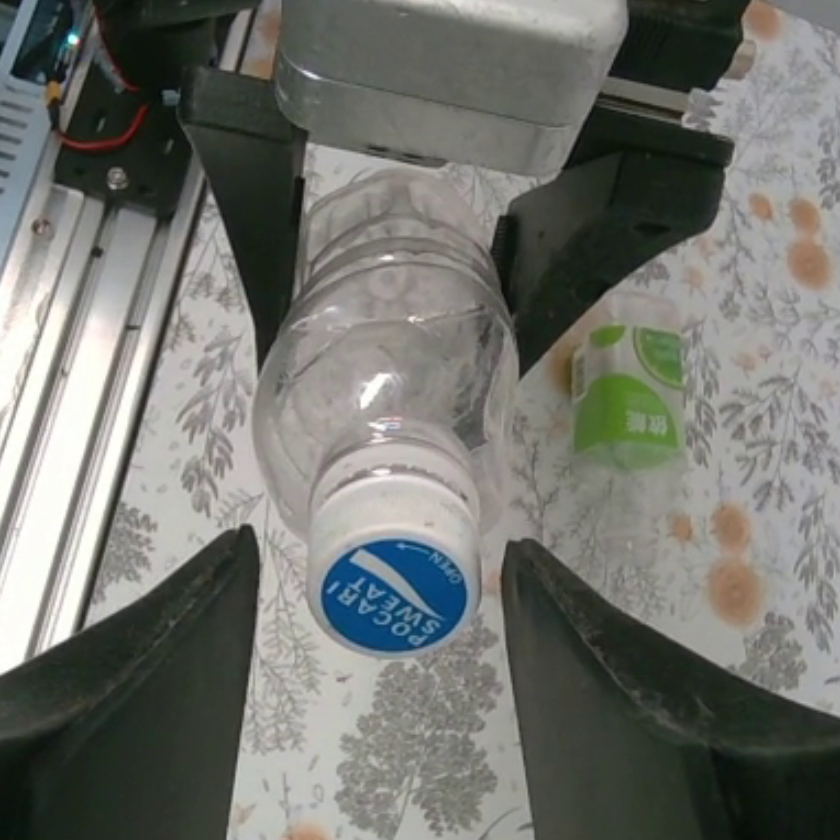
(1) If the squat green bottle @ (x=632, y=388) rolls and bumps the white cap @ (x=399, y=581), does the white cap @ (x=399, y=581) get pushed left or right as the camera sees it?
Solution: left
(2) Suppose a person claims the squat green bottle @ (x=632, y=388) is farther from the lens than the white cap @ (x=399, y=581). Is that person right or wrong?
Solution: right
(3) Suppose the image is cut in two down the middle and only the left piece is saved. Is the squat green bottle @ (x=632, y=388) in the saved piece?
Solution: no
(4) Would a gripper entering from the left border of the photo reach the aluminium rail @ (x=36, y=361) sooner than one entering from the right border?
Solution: yes
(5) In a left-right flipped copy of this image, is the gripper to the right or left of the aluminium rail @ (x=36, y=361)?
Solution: left
